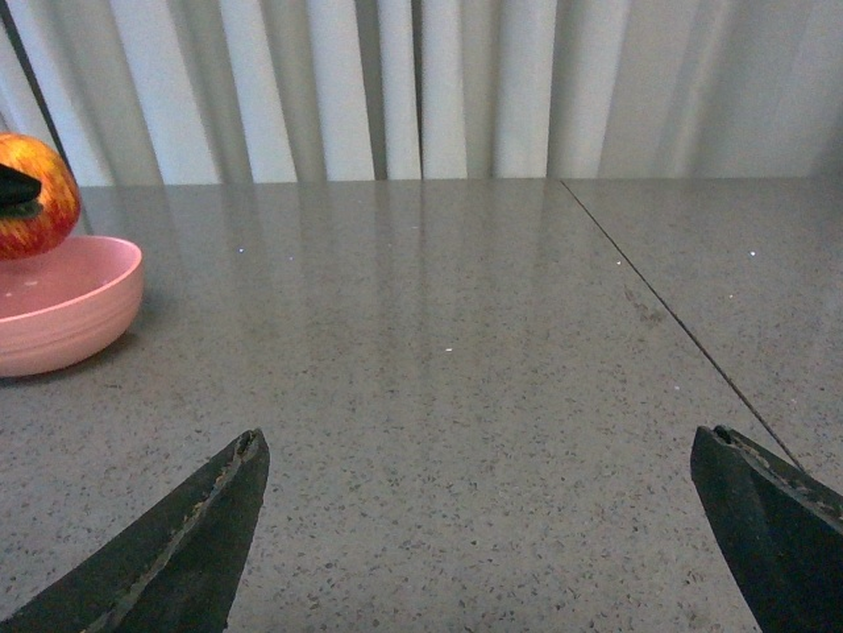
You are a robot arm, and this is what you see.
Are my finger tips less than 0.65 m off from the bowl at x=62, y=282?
Yes
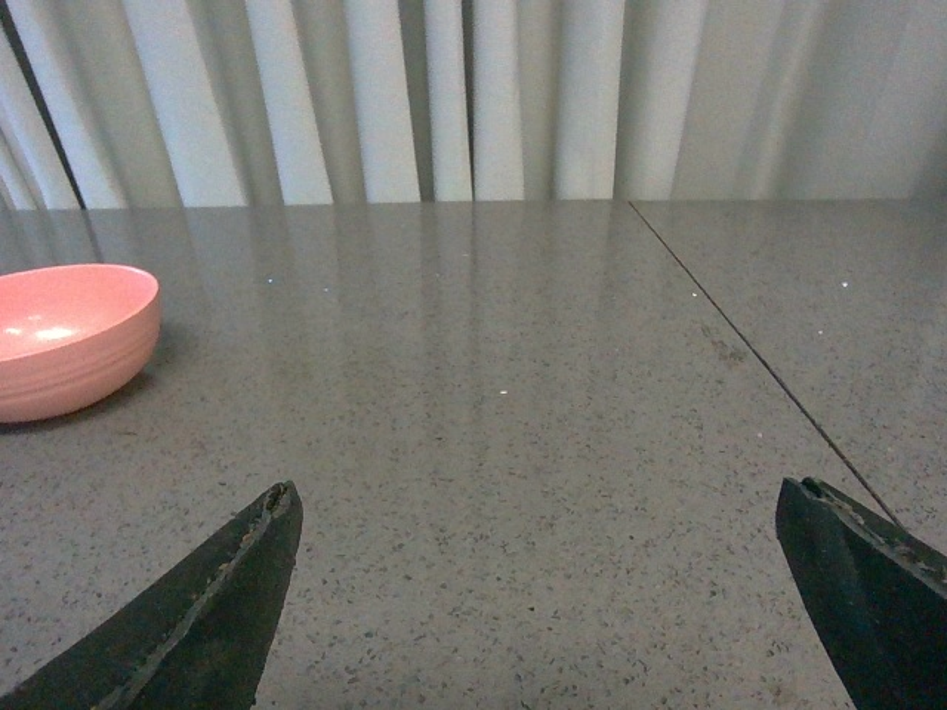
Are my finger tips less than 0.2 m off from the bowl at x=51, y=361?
No
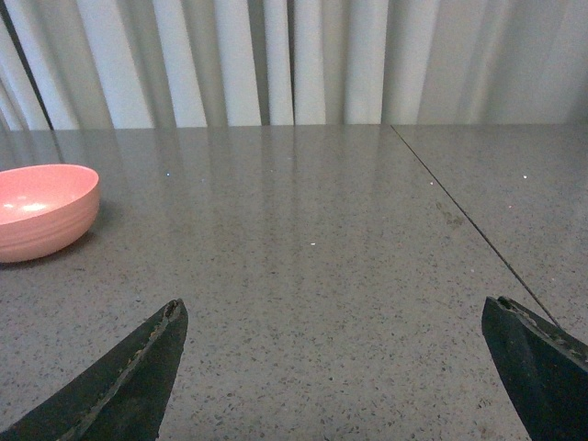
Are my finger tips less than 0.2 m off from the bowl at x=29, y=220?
No
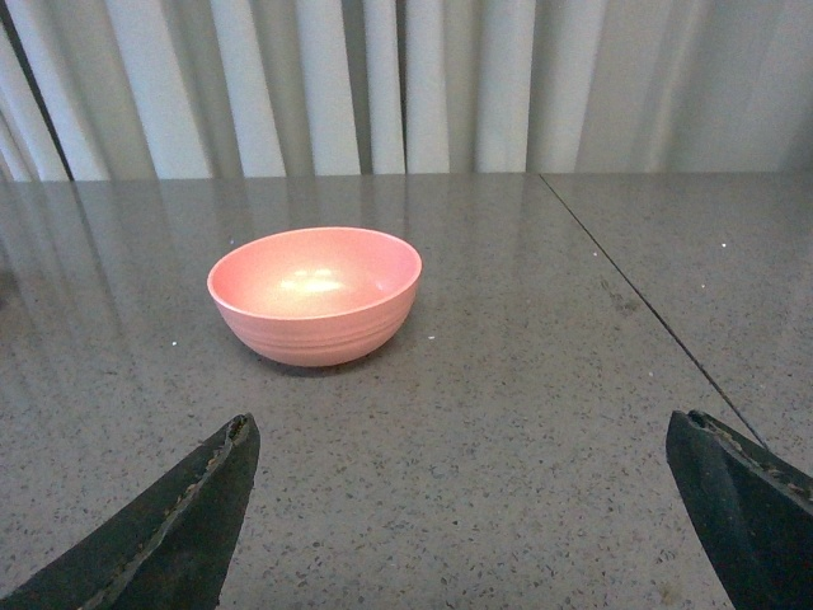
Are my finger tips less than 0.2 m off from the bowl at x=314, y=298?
No
